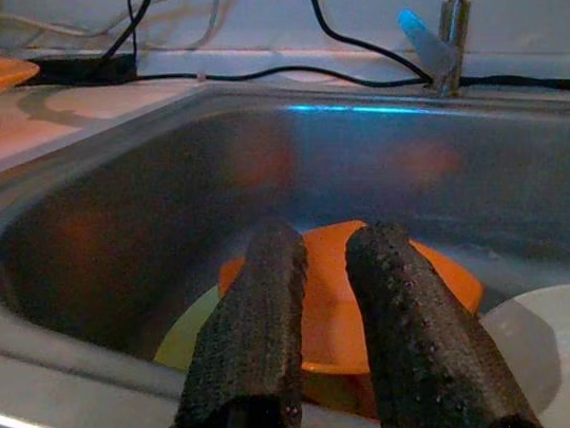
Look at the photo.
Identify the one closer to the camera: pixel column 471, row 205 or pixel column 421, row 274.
Going with pixel column 421, row 274.
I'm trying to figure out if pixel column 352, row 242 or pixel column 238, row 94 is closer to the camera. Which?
Pixel column 352, row 242, it seems.
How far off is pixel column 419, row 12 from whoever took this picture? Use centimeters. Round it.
Roughly 44cm from the viewpoint.
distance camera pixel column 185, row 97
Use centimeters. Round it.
Depth: 45cm.
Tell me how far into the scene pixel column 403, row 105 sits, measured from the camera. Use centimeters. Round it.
Maybe 42cm.
